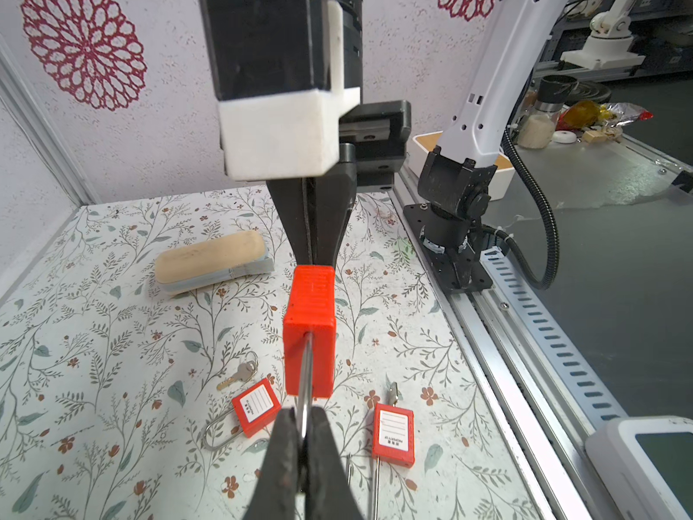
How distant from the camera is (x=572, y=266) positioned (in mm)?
493

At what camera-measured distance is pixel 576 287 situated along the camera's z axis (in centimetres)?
46.3

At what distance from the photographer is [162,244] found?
51.2cm

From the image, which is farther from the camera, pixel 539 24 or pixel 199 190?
pixel 199 190

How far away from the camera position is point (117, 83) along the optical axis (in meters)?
0.52

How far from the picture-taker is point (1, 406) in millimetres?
303

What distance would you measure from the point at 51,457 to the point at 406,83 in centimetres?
81.8

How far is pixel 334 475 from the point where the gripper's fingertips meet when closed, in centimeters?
3.0

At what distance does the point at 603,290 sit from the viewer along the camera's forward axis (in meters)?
0.46

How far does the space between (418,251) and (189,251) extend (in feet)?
1.23

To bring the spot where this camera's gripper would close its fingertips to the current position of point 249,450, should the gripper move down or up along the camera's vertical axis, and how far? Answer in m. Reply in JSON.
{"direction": "down", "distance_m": 0.139}

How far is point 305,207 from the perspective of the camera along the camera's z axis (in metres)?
0.15

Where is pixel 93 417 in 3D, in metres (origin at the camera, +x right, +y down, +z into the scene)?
(-0.301, 0.177, 0.304)

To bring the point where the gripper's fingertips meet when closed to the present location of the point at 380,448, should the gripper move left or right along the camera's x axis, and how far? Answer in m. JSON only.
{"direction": "right", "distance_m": 0.046}

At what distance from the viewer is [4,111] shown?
47.2cm

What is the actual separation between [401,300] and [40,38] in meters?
0.79

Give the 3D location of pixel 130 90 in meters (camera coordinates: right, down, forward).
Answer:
(-0.448, -0.330, 0.538)

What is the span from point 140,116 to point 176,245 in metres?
0.30

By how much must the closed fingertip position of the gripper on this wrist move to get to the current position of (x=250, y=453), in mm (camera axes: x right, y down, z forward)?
(-85, 140, 202)

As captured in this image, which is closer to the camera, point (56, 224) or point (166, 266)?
point (166, 266)

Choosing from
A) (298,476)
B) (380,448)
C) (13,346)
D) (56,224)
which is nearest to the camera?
(298,476)

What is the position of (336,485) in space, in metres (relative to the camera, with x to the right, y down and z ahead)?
(-0.003, 0.046, 0.064)

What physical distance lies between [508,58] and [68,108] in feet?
2.58

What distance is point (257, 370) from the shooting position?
355 millimetres

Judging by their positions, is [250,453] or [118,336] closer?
[250,453]

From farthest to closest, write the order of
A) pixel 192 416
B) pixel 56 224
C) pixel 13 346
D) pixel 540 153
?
pixel 540 153, pixel 56 224, pixel 13 346, pixel 192 416

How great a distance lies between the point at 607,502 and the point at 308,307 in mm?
348
